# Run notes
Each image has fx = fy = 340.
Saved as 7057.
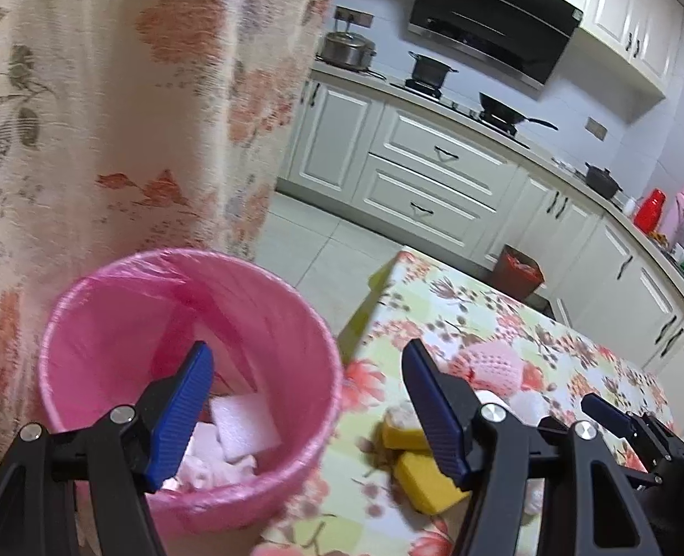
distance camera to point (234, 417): 13 in.
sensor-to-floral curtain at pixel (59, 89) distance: 6 in.
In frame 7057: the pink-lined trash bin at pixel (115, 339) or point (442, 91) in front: The pink-lined trash bin at pixel (115, 339).
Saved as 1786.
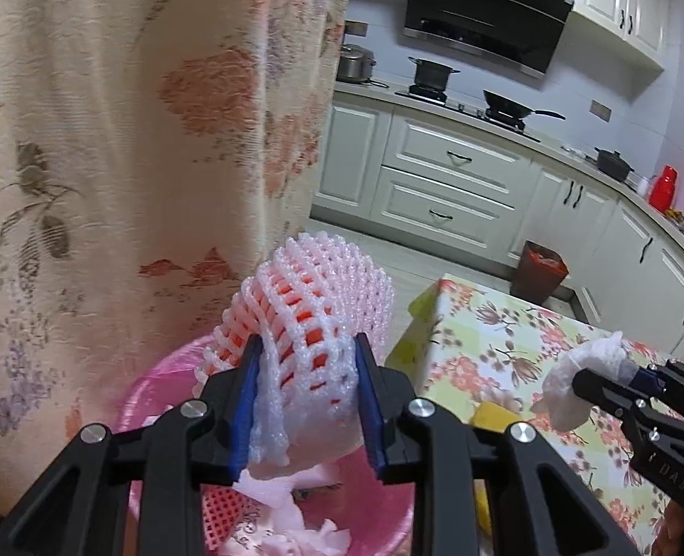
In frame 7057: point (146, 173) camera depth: 10 in.
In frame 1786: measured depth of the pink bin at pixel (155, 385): 9 in.
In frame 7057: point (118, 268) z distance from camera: 10 in.
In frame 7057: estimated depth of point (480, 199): 64 in.
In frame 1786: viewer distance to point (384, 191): 68 in.
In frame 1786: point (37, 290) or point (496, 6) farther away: Point (496, 6).
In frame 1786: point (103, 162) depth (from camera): 6 in.
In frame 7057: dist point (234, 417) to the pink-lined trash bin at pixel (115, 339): 6 in.
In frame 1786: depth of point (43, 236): 5 in.
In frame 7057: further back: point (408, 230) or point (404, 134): Point (408, 230).
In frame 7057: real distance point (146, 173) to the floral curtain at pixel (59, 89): 5 in.
